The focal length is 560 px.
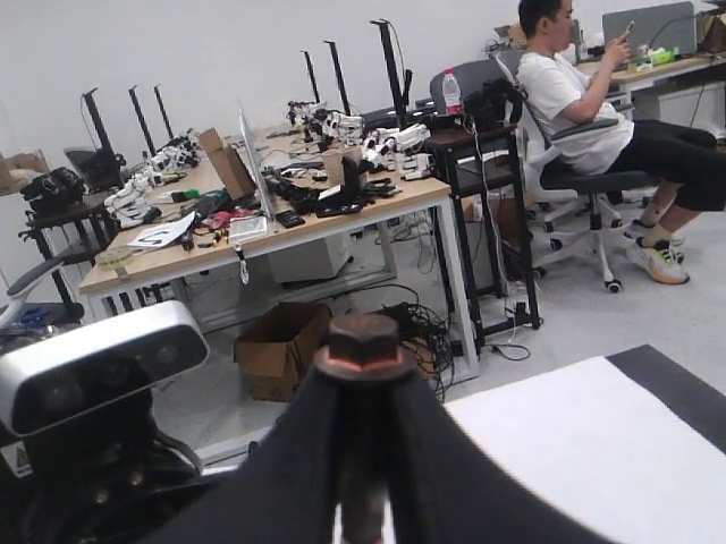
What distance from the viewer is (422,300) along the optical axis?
2710 mm

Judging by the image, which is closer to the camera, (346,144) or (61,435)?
(61,435)

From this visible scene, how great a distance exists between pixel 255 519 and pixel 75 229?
2.832 metres

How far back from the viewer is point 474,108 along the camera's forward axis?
201.6cm

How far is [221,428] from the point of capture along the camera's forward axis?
2077 mm

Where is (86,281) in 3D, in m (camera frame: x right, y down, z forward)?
(-0.843, 0.104, 1.713)

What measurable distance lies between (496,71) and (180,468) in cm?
240.1

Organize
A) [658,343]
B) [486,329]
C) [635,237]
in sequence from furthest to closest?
[635,237] → [486,329] → [658,343]

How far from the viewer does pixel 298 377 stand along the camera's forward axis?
2083 millimetres

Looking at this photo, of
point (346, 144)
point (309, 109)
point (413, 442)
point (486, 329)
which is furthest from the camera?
point (309, 109)

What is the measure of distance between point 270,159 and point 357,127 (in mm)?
566

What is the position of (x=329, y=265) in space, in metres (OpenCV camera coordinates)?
(-0.190, 0.103, 3.146)

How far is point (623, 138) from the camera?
2259 millimetres

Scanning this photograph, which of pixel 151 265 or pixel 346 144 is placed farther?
pixel 346 144

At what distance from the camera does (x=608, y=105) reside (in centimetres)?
227.9

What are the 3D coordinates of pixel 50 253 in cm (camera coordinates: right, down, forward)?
(-134.2, 2.5, 241.5)

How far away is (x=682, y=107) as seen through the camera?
3.146 m

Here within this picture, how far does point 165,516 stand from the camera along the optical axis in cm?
20.9

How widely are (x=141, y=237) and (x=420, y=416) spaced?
2.065m

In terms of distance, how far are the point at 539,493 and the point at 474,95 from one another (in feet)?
5.365

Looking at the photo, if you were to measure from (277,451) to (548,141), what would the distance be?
7.893 ft

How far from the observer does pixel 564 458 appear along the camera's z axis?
646 millimetres

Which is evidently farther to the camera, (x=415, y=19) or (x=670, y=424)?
(x=415, y=19)
